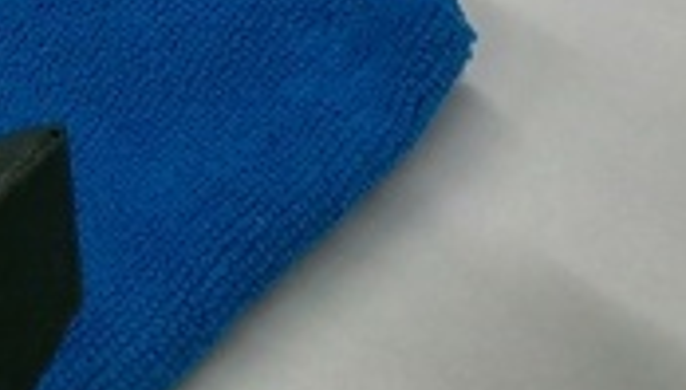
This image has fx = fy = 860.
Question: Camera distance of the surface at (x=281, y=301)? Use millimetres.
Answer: 151 millimetres

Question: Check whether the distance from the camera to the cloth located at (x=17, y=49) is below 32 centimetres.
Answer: yes

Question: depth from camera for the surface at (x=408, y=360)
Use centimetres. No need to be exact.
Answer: 14 centimetres

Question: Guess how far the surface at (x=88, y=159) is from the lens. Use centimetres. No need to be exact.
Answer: 16 centimetres

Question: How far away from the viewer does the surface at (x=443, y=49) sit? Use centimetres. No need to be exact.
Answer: 16 centimetres

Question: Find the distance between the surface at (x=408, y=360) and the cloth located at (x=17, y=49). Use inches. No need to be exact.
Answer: 4 inches

